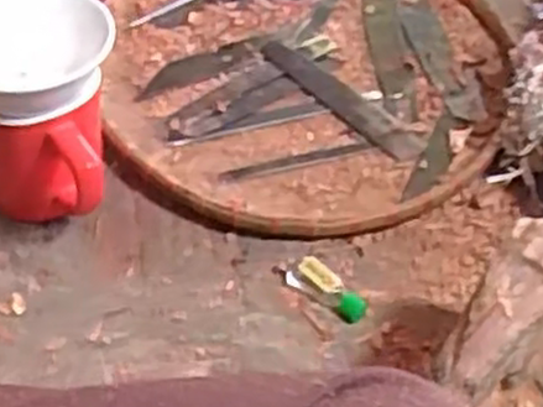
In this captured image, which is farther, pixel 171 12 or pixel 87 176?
pixel 171 12

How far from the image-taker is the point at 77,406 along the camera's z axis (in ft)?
1.063

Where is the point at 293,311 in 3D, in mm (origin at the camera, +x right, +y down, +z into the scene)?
(12, 60, 537)

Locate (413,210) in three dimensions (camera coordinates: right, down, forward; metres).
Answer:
(0.086, 0.004, 0.578)

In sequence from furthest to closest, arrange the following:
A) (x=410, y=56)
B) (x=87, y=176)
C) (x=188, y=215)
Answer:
(x=410, y=56), (x=188, y=215), (x=87, y=176)

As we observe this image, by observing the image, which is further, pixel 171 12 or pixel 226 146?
pixel 171 12

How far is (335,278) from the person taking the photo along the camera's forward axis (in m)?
0.544

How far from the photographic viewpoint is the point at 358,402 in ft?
1.038

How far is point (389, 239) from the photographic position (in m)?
0.579

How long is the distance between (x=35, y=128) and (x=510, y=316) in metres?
0.266

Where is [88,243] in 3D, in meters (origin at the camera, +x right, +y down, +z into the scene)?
(-0.111, 0.024, 0.573)

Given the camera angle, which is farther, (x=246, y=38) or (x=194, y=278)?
(x=246, y=38)

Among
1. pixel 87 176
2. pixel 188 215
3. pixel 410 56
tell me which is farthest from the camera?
pixel 410 56

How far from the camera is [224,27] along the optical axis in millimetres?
695

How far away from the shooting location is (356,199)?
0.598 metres

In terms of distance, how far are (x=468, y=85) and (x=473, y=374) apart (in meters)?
0.293

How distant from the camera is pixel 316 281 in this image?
1.789 ft

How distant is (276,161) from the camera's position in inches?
24.27

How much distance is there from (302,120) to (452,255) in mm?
140

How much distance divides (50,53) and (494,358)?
0.268m

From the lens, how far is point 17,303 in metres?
0.537

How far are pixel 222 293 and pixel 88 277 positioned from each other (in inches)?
3.17

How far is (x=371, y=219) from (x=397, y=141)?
8.0cm
